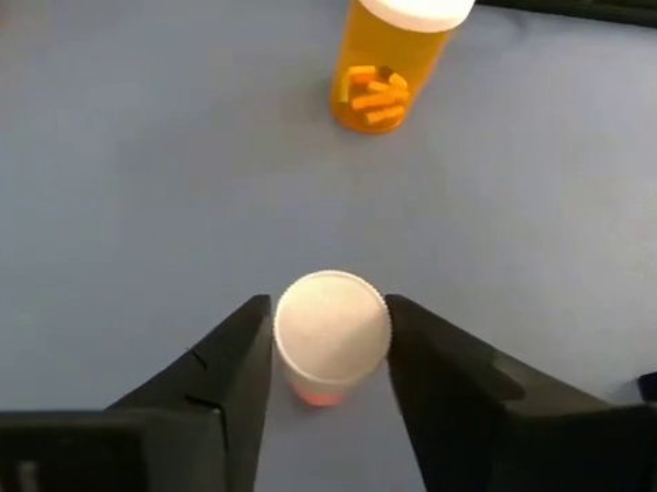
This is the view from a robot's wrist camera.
Input: Need the farther of the small pink bottle at pixel (329,335) and the spot at (44,135) from the camera.
Output: The spot at (44,135) is further.
Input: checking depth order, the spot at (129,219) or the spot at (346,339) nearer the camera?
Output: The spot at (346,339).
Input: Can you tell how much farther the camera is from the spot at (635,88) than from the spot at (415,104), in millimeters? Roughly is fine.
Output: 38 millimetres farther.
Input: distance camera the spot at (523,181)
Give it in millimeters. Roughly is fine.
Output: Depth: 214 millimetres.
Input: Estimate the true distance between the small pink bottle at pixel (329,335) and the spot at (415,104). Give it in millimeters. Roughly is fine.
Output: That's roughly 161 millimetres.
Input: Find the distance between the spot at (430,381) and the camera. Give it in millimeters. Roughly is fine.
Output: Estimated at 82 millimetres.
Input: Next, the distance between the spot at (523,181) and the spot at (44,135). Give it in millimeters. Roughly is fine.
Output: I get 212 millimetres.
